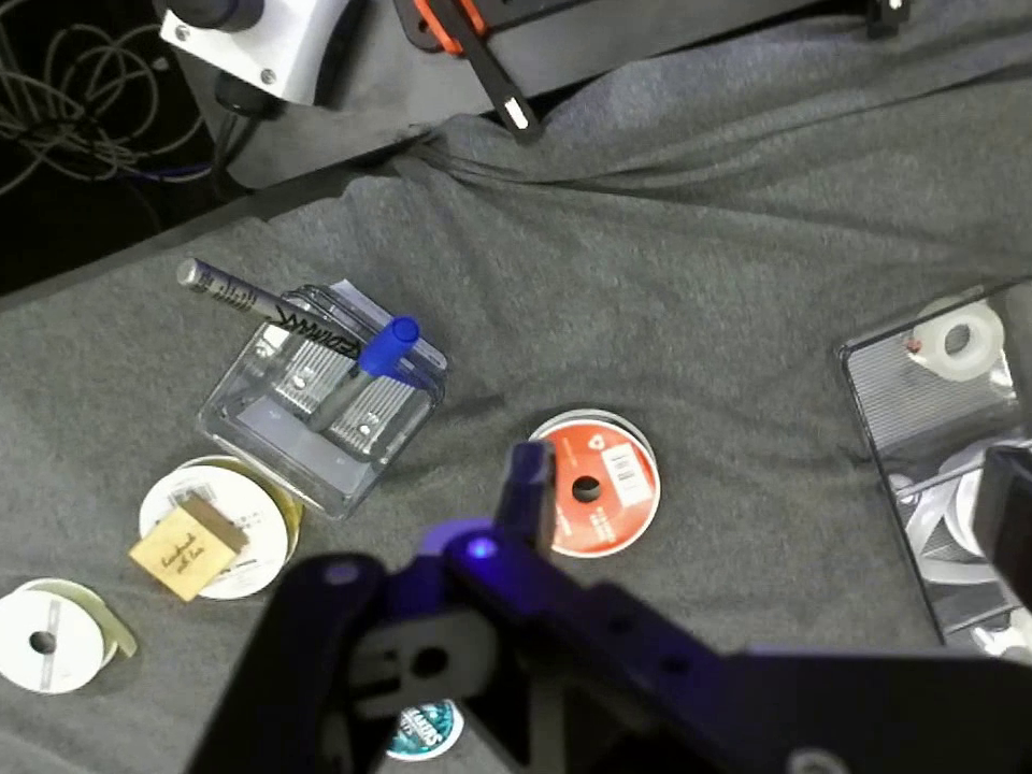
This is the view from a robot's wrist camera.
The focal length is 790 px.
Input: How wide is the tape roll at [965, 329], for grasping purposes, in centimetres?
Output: About 6.0cm
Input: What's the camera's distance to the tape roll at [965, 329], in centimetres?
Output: About 53.7cm
